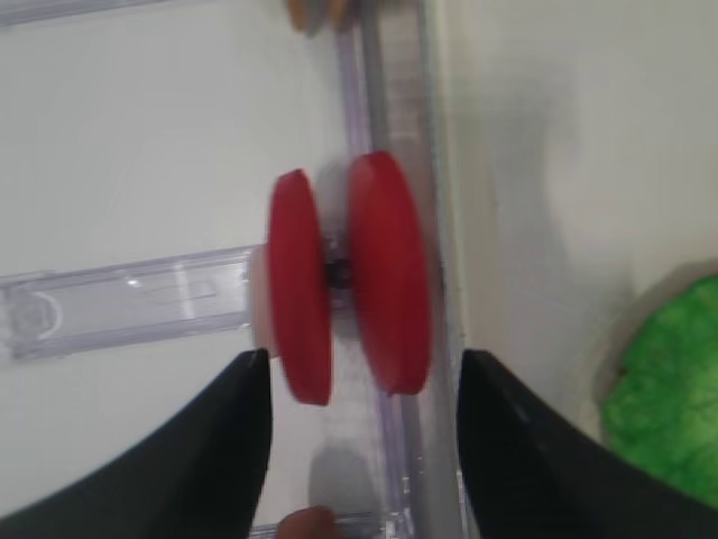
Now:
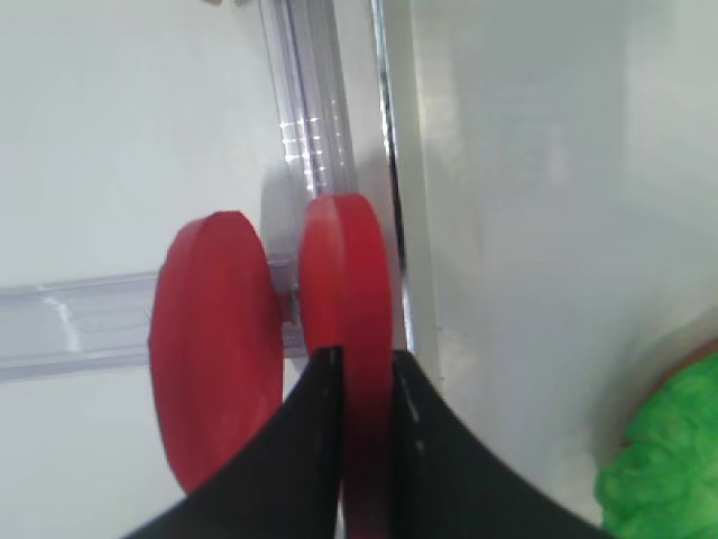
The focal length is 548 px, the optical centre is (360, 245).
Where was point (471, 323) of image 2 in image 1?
[490, 284]
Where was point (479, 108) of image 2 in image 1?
[489, 109]
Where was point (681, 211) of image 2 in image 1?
[647, 185]
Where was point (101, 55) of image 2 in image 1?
[199, 74]
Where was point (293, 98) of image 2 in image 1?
[347, 104]
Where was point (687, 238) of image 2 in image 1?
[654, 207]
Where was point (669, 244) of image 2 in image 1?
[640, 212]
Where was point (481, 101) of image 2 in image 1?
[491, 104]
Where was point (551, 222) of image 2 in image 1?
[549, 197]
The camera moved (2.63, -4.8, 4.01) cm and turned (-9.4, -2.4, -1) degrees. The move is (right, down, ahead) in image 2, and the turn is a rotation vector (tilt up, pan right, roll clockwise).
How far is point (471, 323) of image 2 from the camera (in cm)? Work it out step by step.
Match in image 1: (490, 284)
Lens distortion: small
With the camera's turn undone = (490, 284) rotated by (9.4, 2.4, 1) degrees = (515, 196)
Shift in y = 196 - 323 = -127 px
Pixels from centre = 196 - 245 = -49 px
Depth = (focal length * move down - pixels from centre * move ahead) / shift = (548 * (-4.8) - (-49) * 4.01) / (-127) = (-2630.4 - (-196.49)) / (-127) = -2433.91 / (-127) = 19.2 cm
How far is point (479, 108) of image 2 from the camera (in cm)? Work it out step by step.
Match in image 1: (489, 109)
Lens distortion: small
With the camera's turn undone = (489, 109) rotated by (9.4, 2.4, 1) degrees = (525, 9)
Shift in y = 9 - 108 = -99 px
Pixels from centre = 9 - 245 = -236 px
Depth = (focal length * move down - pixels from centre * move ahead) / shift = (548 * (-4.8) - (-236) * 4.01) / (-99) = (-2630.4 - (-946.36)) / (-99) = -1684.04 / (-99) = 17.0 cm
